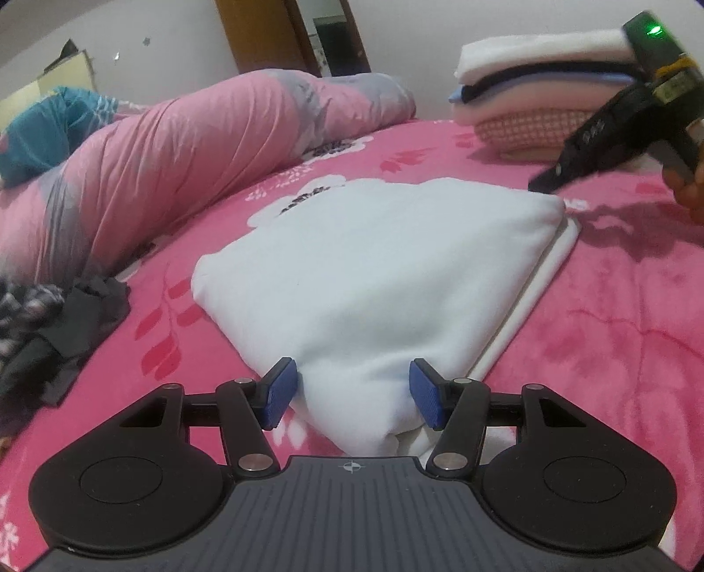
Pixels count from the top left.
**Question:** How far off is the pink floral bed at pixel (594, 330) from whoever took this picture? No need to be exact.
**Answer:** That's 6 in.

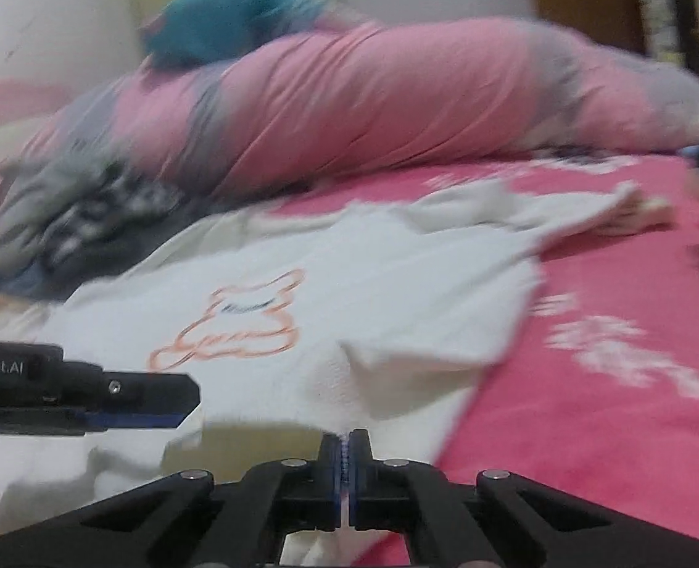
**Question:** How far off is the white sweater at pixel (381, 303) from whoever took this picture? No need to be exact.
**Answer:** That's 15 in.

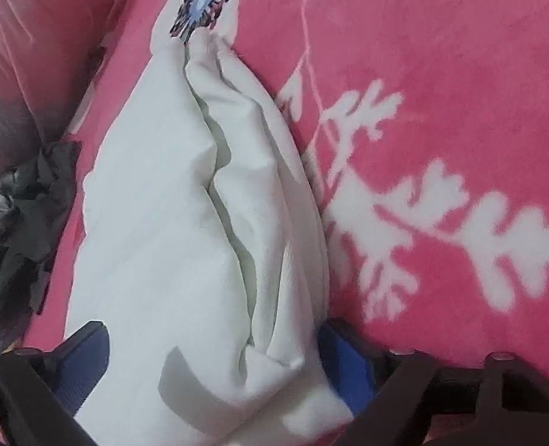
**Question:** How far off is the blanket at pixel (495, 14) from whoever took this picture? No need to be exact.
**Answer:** That's 5 in.

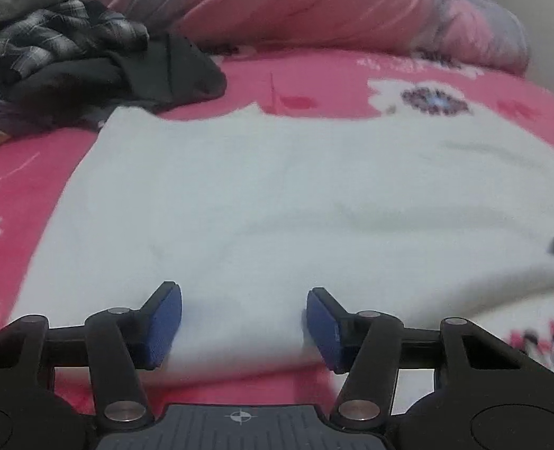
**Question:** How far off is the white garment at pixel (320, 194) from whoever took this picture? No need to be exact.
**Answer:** That's 10 in.

